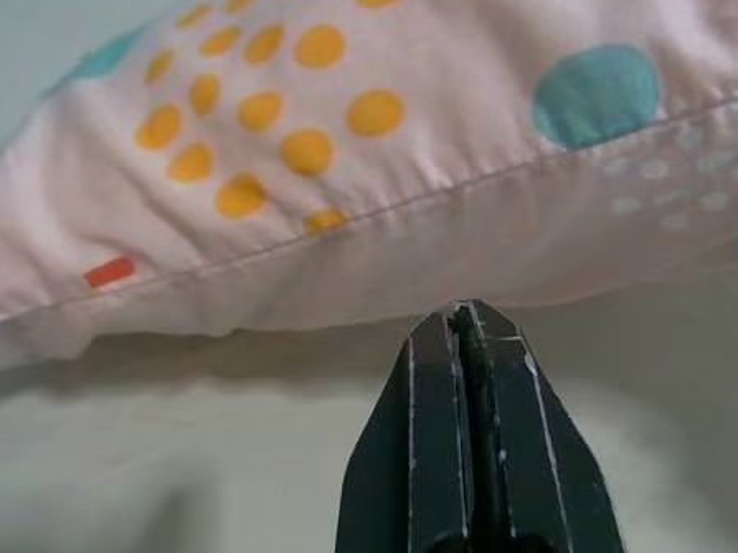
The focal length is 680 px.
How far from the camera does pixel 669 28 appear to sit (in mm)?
147

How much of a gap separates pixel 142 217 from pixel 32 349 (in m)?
0.084

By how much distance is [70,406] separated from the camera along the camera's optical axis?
338mm

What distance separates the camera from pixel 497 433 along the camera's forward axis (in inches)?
2.89

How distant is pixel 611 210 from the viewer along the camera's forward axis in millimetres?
175

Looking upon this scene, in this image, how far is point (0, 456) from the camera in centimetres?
32.1

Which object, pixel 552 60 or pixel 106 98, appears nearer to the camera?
pixel 552 60

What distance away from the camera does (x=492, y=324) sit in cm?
9.1

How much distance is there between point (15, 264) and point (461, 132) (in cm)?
16.9

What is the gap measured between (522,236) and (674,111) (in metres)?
0.055

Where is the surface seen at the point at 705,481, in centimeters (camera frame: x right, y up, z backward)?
(14.7, -8.9, -28.7)

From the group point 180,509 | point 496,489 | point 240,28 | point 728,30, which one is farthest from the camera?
point 180,509

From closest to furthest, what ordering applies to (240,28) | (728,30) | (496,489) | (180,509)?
(496,489) → (728,30) → (240,28) → (180,509)

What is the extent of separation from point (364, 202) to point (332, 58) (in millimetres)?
44

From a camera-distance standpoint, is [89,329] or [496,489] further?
[89,329]

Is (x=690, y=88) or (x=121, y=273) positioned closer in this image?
(x=690, y=88)

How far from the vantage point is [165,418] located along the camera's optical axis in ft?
1.107

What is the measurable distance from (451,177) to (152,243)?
106 mm

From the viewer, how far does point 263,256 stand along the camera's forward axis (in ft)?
0.694

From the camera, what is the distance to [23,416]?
333mm

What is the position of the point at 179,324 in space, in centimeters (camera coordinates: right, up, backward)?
(-6.8, -1.7, -25.0)

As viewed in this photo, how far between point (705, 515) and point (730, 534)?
0.012 metres

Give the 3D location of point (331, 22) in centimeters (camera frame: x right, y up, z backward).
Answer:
(-1.1, 7.6, -19.9)
